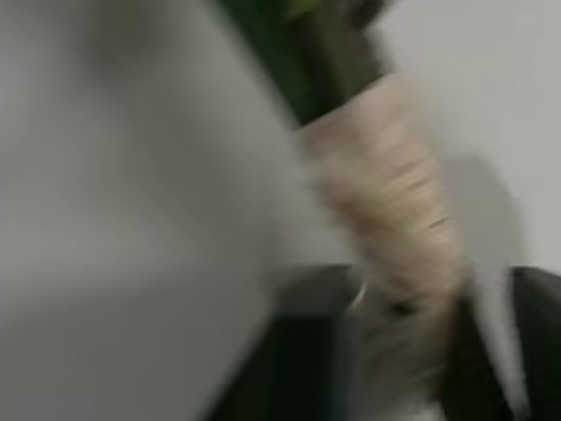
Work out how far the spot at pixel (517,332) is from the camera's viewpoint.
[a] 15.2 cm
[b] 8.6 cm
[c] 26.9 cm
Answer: b
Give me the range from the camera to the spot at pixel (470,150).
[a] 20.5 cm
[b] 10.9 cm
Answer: b
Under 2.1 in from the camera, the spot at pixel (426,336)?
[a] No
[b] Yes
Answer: a
